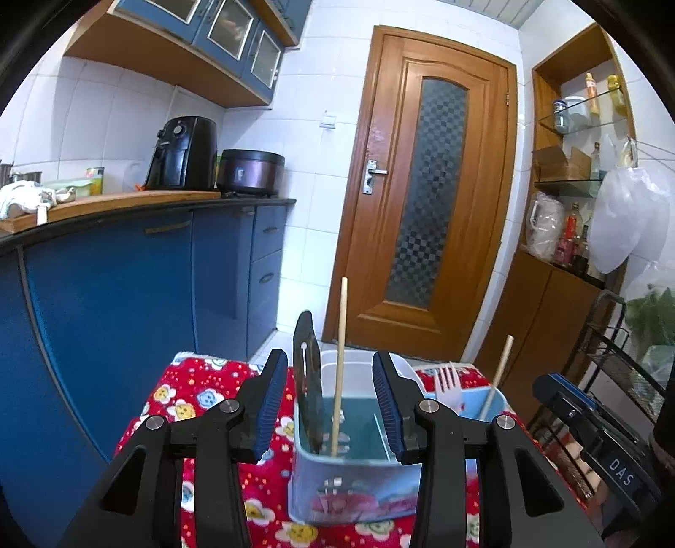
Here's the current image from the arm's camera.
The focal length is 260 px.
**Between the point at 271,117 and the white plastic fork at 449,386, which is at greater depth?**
The point at 271,117.

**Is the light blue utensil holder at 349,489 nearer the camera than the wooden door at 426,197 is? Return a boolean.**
True

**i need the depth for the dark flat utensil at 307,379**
0.166 m.

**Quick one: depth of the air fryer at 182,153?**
0.673 m.

